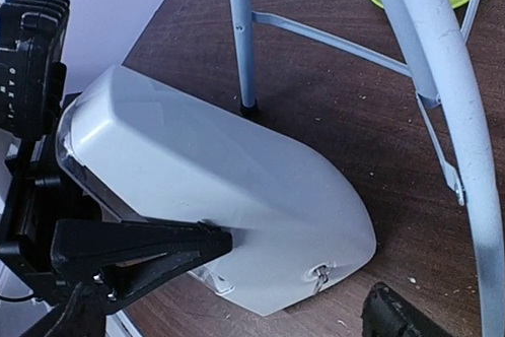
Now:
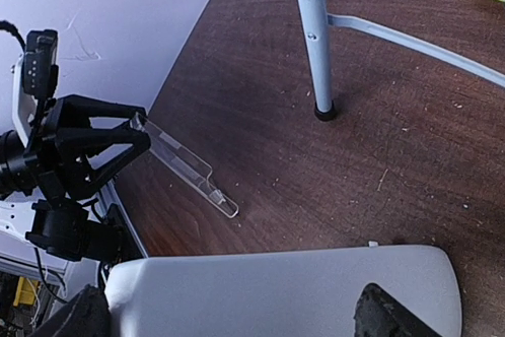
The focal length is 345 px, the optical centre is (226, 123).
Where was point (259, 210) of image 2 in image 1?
hidden
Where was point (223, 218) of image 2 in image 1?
hidden
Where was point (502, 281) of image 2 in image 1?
[410, 231]
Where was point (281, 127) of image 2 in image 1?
hidden
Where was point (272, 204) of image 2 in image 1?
hidden
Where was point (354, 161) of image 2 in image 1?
hidden
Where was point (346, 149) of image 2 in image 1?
hidden
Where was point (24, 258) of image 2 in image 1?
out of view
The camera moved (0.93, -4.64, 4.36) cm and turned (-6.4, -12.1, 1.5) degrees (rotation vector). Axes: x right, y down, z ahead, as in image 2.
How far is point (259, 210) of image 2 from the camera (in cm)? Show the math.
Match in image 1: hidden, so can't triangulate
Depth ~ 34.1 cm
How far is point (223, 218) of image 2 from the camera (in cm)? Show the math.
Match in image 1: hidden, so can't triangulate
Depth ~ 37.5 cm
